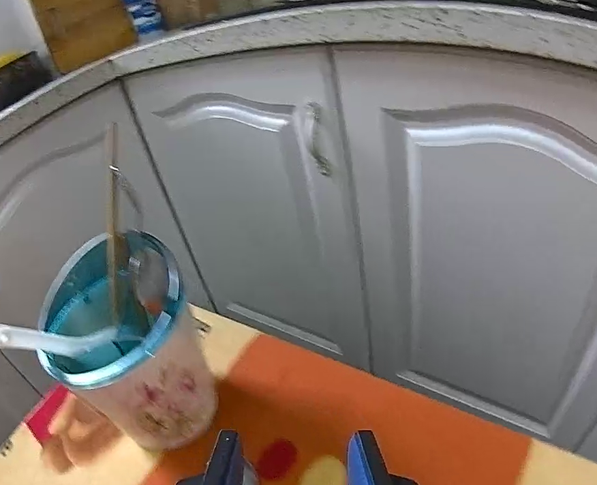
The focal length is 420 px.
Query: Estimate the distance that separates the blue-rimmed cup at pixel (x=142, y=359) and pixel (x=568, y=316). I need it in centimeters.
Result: I'd say 50.9 centimeters.
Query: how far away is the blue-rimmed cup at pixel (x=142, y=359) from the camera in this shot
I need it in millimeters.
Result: About 239 millimeters.
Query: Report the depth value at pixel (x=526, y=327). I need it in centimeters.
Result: 52.2 centimeters from the camera.
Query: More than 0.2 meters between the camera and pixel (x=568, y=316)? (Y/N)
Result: Y.
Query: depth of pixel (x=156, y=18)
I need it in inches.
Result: Roughly 37.1 inches.
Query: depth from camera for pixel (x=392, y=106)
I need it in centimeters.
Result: 47.2 centimeters, roughly.
